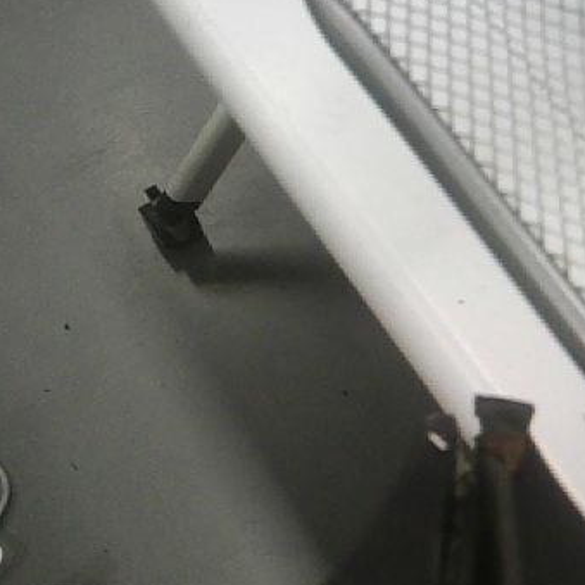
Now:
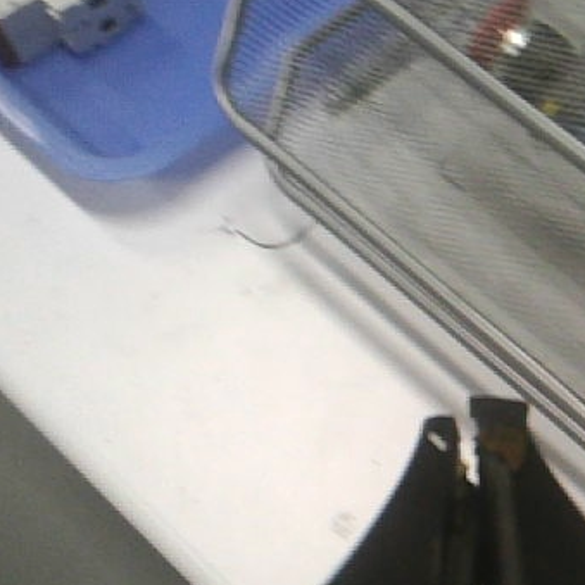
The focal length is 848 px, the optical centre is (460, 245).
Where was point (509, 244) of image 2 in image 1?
out of view
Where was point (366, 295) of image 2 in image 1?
out of view
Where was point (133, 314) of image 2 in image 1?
[510, 109]
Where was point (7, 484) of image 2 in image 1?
[129, 371]
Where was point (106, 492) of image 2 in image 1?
[446, 374]
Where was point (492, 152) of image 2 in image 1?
out of view
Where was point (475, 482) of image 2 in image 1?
on the gripper
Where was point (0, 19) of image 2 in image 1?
out of view
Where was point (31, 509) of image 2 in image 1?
[149, 405]
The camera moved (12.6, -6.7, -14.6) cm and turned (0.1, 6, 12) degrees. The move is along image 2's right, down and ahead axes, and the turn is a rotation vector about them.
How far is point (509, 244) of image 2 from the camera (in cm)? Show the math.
Same point in image 1: out of view, so can't triangulate
Estimated depth ~ 39.8 cm
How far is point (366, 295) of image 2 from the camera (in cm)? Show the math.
Same point in image 1: out of view, so can't triangulate
Estimated depth ~ 38.8 cm
